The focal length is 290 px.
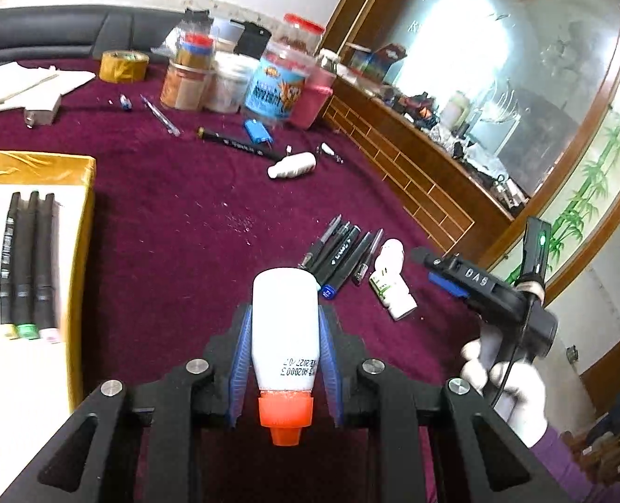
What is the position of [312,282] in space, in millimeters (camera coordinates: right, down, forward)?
(1, 13, 119)

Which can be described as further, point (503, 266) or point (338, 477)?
point (503, 266)

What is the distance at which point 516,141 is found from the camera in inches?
32.91

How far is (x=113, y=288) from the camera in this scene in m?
0.18

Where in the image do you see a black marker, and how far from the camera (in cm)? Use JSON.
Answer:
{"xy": [238, 146], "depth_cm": 40.8}

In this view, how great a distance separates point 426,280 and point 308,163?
0.833ft

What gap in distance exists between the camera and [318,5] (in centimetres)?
139.8

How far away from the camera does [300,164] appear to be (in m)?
0.42

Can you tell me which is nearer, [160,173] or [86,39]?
[160,173]

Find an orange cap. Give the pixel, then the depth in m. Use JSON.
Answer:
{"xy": [286, 409], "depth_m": 0.095}

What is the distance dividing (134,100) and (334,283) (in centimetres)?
44.6

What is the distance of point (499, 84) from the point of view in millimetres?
846

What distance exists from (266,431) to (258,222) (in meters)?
0.22

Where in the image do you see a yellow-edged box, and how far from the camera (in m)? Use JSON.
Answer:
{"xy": [86, 230], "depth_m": 0.174}

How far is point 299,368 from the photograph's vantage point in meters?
0.10

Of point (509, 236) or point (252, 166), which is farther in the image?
point (509, 236)

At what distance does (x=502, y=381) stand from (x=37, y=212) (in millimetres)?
423

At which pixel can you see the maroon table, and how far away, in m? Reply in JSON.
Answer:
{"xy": [186, 230], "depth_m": 0.258}

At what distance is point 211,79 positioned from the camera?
414 mm

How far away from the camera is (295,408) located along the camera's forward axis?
96mm

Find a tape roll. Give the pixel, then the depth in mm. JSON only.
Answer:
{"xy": [123, 67], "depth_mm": 391}

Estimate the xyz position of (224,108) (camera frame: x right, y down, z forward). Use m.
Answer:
(-0.157, -0.270, 0.477)
